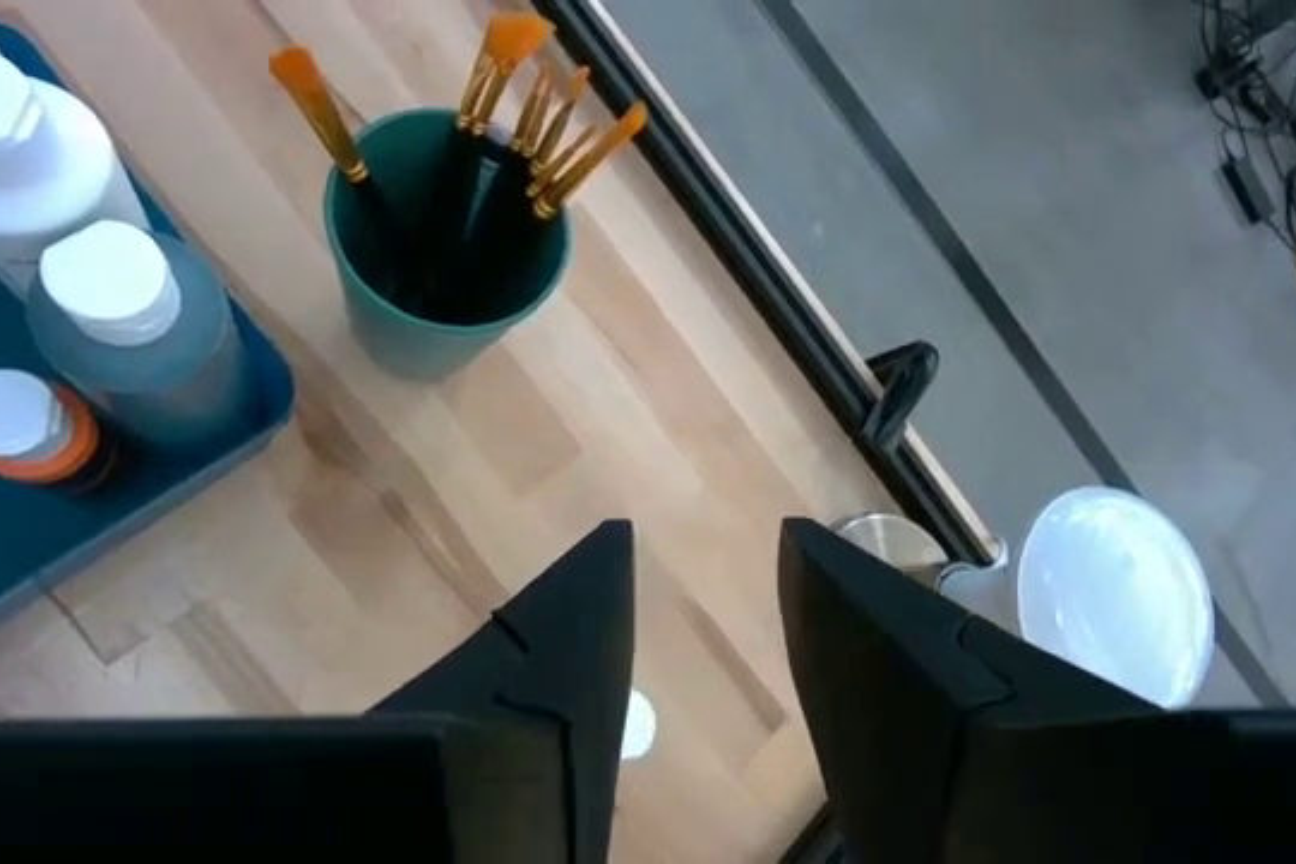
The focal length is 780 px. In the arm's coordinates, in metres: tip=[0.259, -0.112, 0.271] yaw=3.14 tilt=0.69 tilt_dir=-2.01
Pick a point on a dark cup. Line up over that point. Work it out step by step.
Dark cup: at (442, 241)
Where the gripper would land: (474, 608)
Offset right in the picture ~ -0.031 m
Offset up in the picture ~ 0.146 m
Picture right, in the arm's axes = (cos(yaw), sin(yaw)) = (cos(3.14), sin(3.14)) = (-1.000, 0.002)
Picture up, in the arm's axes = (-sin(yaw), cos(yaw)) = (-0.002, -1.000)
Move = offset right * picture right + offset up * picture up = -0.031 * (-1.000, 0.002) + 0.146 * (-0.002, -1.000) = (0.031, -0.146) m
New position = tip + move = (0.259, -0.112) + (0.031, -0.146) = (0.290, -0.258) m
Length of the move = sqrt(0.031**2 + (-0.146)**2) = 0.149 m
Already lined up (within 0.02 m)? 0.149 >= 0.02, so no
